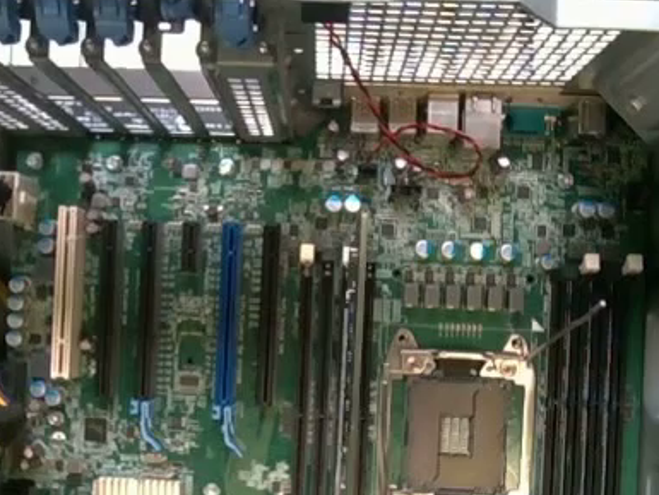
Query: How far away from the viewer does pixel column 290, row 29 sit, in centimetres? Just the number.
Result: 25.8
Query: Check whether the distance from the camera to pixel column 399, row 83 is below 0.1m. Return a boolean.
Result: false
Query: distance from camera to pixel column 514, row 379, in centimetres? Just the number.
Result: 33.8
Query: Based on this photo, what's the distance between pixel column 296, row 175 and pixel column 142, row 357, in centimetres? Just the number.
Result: 12.0
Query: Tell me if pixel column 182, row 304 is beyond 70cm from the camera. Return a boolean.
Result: false
